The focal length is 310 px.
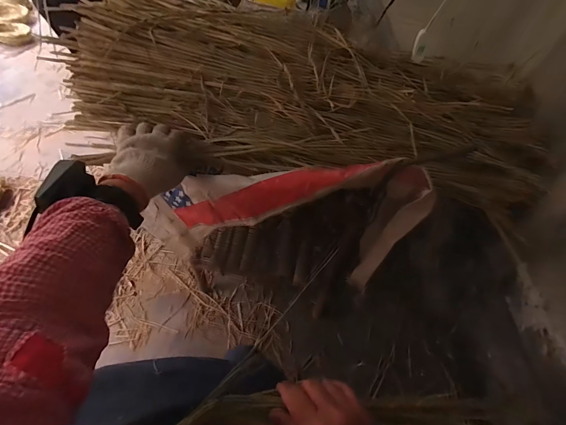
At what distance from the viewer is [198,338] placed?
2.758 feet

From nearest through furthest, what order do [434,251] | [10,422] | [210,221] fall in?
[10,422], [210,221], [434,251]

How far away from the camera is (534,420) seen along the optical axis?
0.562 meters

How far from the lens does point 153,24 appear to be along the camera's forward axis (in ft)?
1.745

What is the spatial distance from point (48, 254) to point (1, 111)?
5.072 feet

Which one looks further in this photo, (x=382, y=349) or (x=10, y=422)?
(x=382, y=349)

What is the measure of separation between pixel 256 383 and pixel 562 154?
2.254ft

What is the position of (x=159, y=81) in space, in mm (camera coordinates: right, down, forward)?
(-212, -225, 542)

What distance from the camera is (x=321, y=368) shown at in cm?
79.5

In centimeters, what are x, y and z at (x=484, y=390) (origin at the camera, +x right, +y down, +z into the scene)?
(47.4, 41.7, 69.5)

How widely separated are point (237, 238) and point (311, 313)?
0.305m

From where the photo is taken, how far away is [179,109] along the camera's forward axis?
1.794 ft

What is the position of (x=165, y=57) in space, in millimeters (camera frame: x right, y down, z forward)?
(-197, -261, 532)

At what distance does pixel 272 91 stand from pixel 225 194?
198 millimetres

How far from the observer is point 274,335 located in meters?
0.845

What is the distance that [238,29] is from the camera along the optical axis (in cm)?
57.9

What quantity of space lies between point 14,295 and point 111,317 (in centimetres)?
70.0

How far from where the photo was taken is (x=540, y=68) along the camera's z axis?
63.7cm

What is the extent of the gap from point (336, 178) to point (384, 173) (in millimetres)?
76

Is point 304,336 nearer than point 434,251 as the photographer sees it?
Yes

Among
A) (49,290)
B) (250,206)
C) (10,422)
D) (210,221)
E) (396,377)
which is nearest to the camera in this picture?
(10,422)

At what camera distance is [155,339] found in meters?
0.837

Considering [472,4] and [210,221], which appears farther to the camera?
[472,4]
